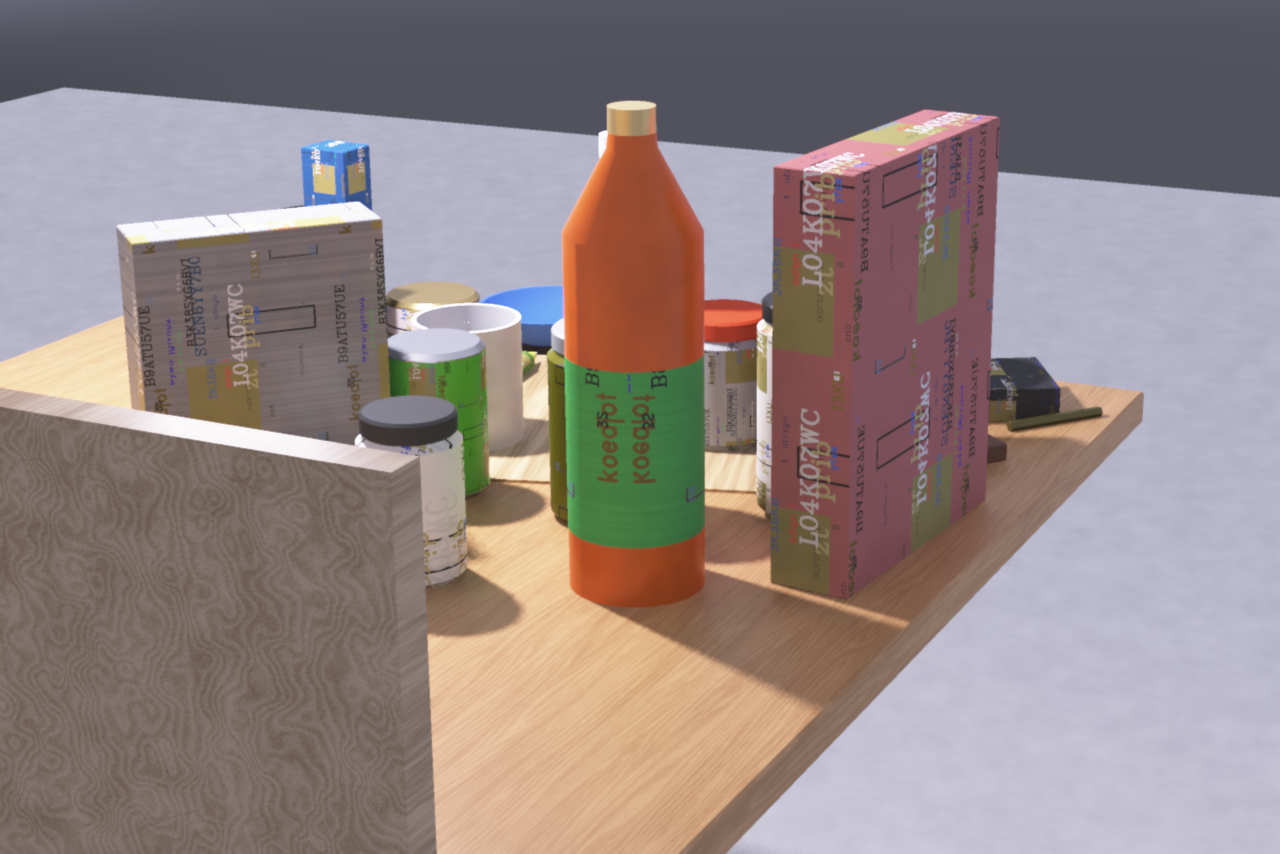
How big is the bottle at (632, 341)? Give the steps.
Real span ≈ 31.7 cm
Endpoints: (631, 101), (635, 607)
Span in the image = sqrt((635 - 631)^2 + (607 - 101)^2) = 506 px
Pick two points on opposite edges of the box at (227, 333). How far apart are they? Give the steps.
Real span ≈ 17.4 cm
Endpoints: (126, 342), (386, 321)
Span in the image = sqrt((386 - 126)^2 + (342 - 321)^2) = 261 px
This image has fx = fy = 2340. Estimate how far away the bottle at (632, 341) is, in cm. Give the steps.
Depth = focal length * real span / span in the image = 2340 * 31.7 / 506 = 146.6 cm
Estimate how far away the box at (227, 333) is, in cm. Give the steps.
Depth = focal length * real span / span in the image = 2340 * 17.4 / 261 = 156.0 cm
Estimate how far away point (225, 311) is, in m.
1.553
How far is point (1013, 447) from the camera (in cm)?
176.1
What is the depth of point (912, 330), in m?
1.500
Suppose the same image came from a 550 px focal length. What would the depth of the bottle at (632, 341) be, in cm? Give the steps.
Depth = focal length * real span / span in the image = 550 * 31.7 / 506 = 34.5 cm
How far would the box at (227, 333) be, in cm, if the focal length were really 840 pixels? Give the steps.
Depth = focal length * real span / span in the image = 840 * 17.4 / 261 = 56.0 cm
